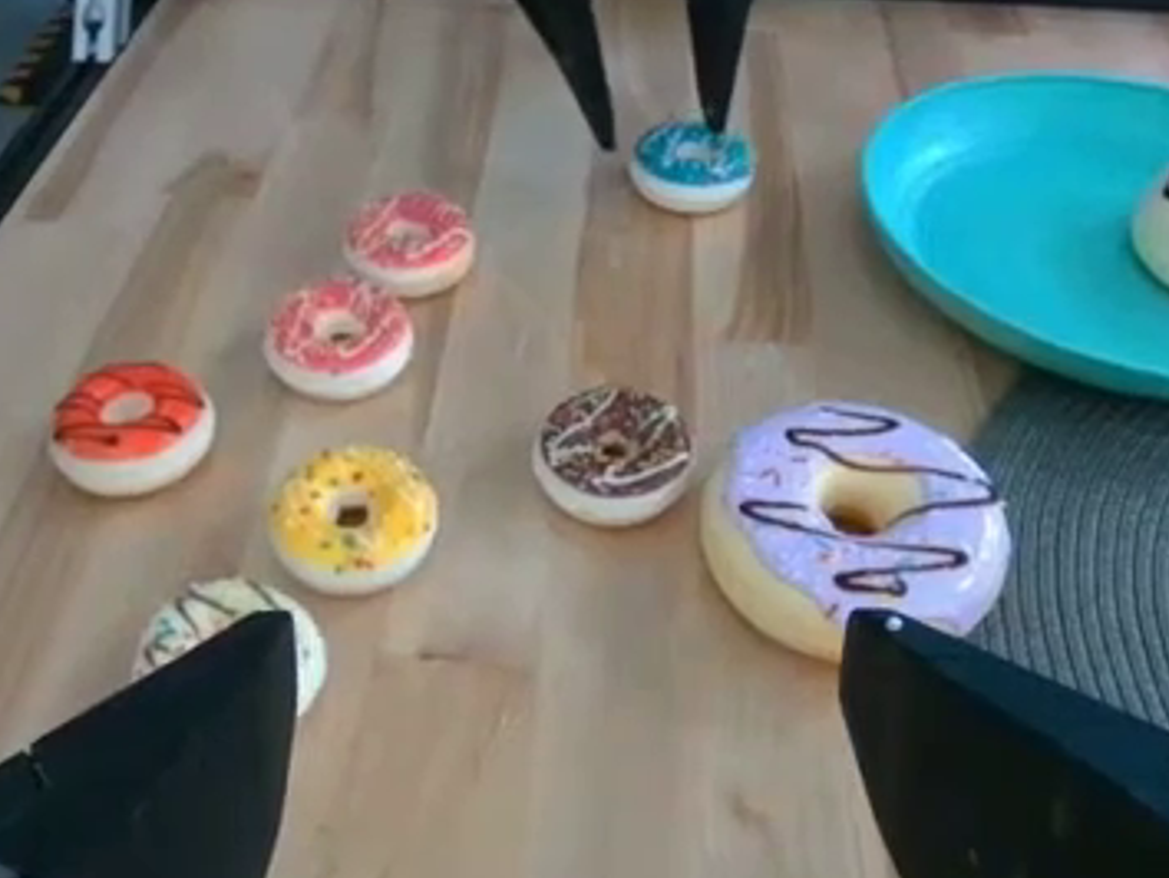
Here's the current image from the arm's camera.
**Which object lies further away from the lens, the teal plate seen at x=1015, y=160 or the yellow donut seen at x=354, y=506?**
the teal plate

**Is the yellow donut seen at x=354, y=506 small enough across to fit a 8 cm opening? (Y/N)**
Y

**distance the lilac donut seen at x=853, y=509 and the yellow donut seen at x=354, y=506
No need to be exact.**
0.14 m

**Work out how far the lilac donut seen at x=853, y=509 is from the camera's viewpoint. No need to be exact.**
0.31 m

